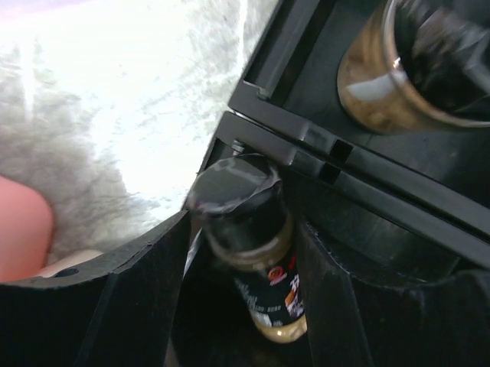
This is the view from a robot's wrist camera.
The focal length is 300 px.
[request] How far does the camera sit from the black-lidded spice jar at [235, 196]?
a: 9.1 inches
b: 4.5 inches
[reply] b
